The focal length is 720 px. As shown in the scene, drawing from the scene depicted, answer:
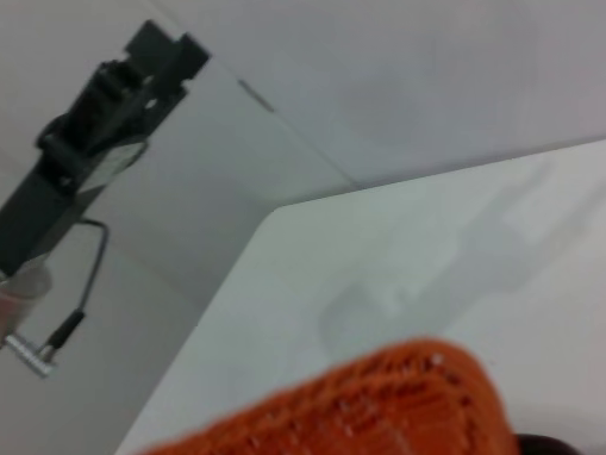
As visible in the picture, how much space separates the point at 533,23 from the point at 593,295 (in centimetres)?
16.2

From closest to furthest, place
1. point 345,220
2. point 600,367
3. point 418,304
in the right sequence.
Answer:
point 600,367
point 418,304
point 345,220

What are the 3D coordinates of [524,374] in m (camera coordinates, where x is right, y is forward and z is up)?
(0.123, 0.408, -0.082)

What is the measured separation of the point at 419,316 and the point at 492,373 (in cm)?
9.5

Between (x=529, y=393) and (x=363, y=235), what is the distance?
0.918ft

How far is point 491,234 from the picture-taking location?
51.4 cm

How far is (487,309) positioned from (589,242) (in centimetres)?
7.4

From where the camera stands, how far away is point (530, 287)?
17.71 inches

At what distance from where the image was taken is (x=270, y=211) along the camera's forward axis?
0.866 metres

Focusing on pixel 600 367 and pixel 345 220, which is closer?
pixel 600 367

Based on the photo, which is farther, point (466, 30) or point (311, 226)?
point (311, 226)

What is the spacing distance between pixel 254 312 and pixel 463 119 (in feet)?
0.982

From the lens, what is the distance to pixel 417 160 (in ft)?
2.052

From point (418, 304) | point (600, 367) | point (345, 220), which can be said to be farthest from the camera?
point (345, 220)

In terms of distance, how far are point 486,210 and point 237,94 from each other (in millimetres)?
275

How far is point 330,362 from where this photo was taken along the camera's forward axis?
0.562m

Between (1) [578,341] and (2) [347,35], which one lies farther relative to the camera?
(2) [347,35]

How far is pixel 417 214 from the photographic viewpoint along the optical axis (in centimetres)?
60.6

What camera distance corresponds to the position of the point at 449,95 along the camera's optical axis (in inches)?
20.92

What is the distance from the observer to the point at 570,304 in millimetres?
417

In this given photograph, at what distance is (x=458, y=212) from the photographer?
1.841ft

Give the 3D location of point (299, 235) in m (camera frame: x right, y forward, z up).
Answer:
(-0.004, 0.766, -0.008)

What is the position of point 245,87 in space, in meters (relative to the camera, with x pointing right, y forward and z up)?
(-0.053, 0.674, 0.131)
